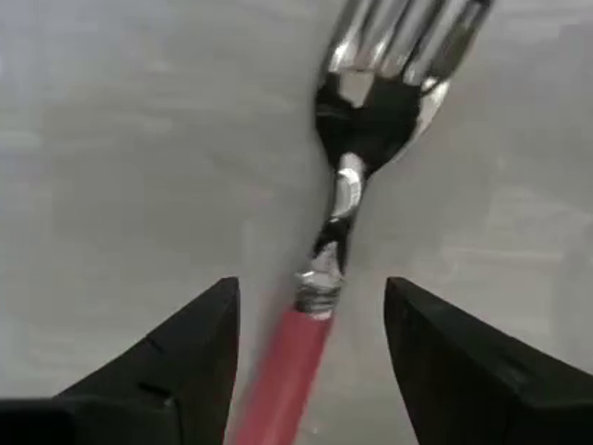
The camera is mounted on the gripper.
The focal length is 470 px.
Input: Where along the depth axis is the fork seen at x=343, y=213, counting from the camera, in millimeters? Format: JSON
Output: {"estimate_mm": 136}
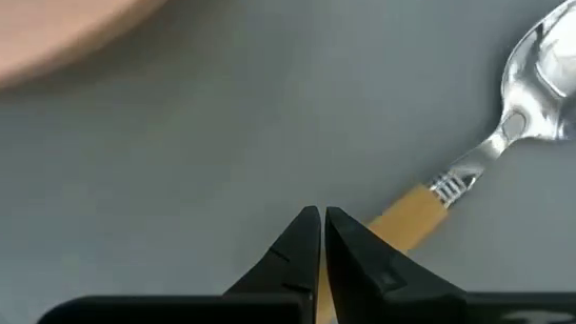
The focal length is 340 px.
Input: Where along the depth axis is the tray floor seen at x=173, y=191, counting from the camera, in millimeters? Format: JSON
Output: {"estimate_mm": 131}
